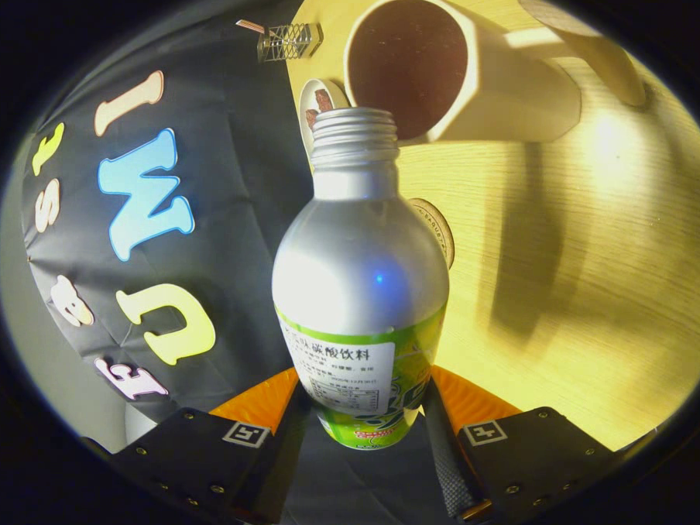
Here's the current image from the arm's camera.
farther object (the bottle near (360, 281) | the small round dish near (322, 102)): small round dish
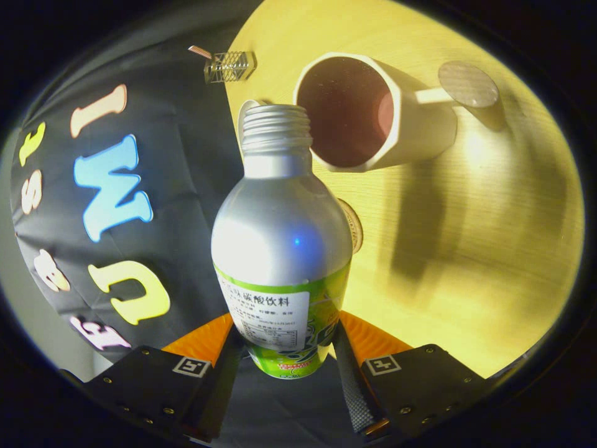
farther object (the surface at (388, 283) | the surface at (247, 313)): surface at (388, 283)
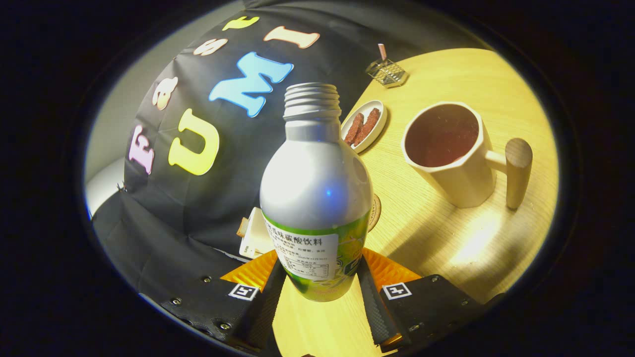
farther object (the cup near (454, 156) | the bottle near (317, 193)): cup
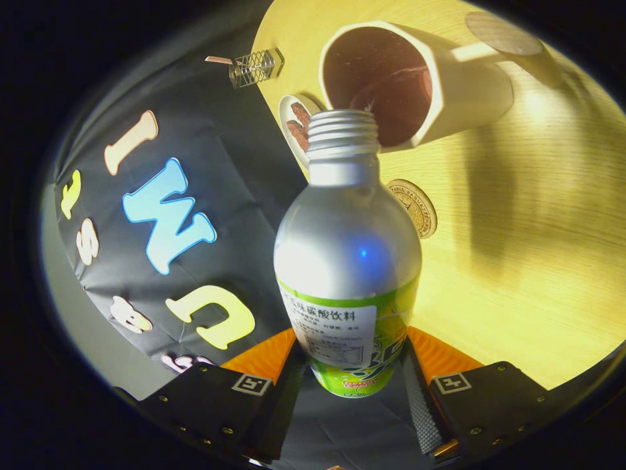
farther object (the surface at (210, 183) | the white cup near (452, 98)): surface at (210, 183)
